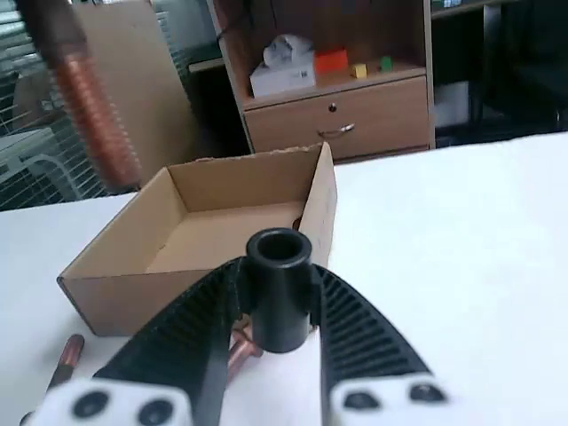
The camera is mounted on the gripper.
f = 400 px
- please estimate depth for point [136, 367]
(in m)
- Around 0.083 meters.
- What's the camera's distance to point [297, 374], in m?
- Around 0.209 meters.
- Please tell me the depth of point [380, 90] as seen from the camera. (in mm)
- Around 1106 millimeters.
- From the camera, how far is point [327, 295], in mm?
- Around 113 millimeters.
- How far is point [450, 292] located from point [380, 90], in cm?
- Around 96.3 centimeters.
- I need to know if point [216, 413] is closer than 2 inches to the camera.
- No.
